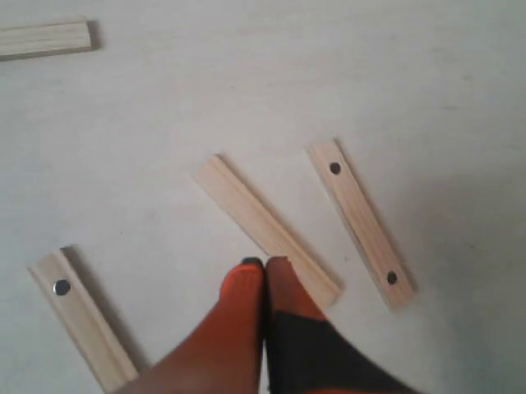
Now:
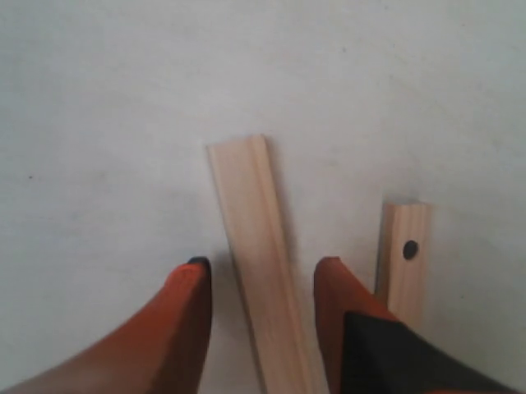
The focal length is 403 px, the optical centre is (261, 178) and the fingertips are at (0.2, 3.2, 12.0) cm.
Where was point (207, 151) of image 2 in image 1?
[193, 178]
